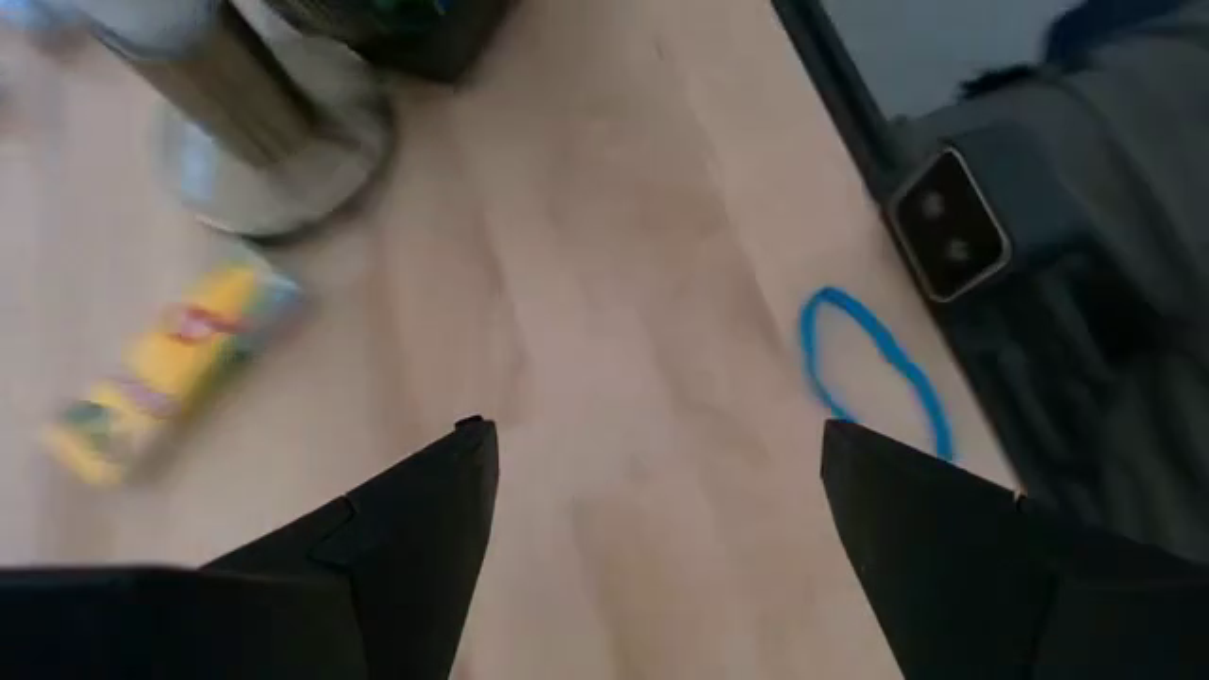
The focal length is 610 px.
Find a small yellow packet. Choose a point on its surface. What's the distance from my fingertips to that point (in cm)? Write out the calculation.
Where the fingertips would meet: pixel (666, 452), depth ≈ 11.0 cm
Small yellow packet: pixel (212, 331), depth ≈ 22.3 cm
Forward = object depth − fingertip depth = 22.3 − 11.0 = 11.3 cm
Right of the fingertips ≈ -15.6 cm
Down from the fingertips ≈ -2.4 cm
Straight-line distance = √(forward² + right² + down²) = √(11.3² + (-15.6)² + (-2.4)²) = 19.4 cm
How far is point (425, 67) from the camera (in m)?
0.26
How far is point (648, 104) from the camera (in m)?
0.26
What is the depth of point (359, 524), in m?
0.07
